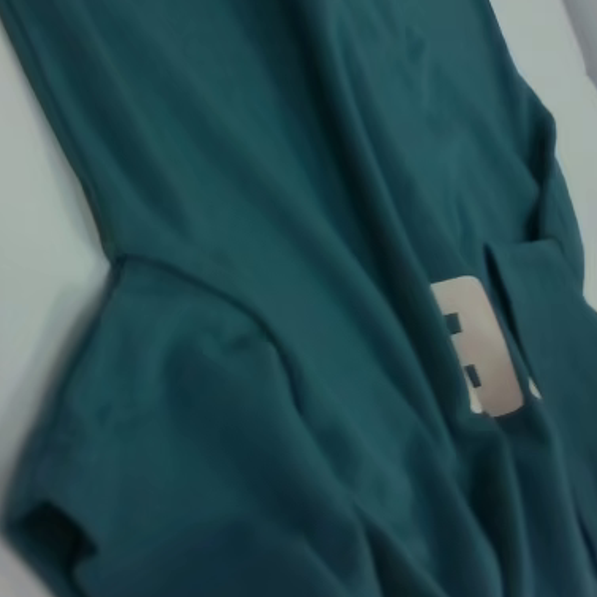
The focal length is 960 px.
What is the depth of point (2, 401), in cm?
19.8
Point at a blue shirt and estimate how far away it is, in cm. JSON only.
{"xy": [330, 293], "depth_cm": 31.8}
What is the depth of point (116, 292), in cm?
23.5
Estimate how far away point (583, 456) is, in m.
0.440
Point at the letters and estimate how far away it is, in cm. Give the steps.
Position in the image: (475, 347)
Edge pixels: (456, 277), (503, 415)
Size in the image = sqrt((503 - 456)**2 + (415 - 277)**2) = 146 px
Physical size ~ 5.4 cm
Distance from the camera = focal length * physical size / size in the image = 960 * 5.4 / 146 = 35.5 cm
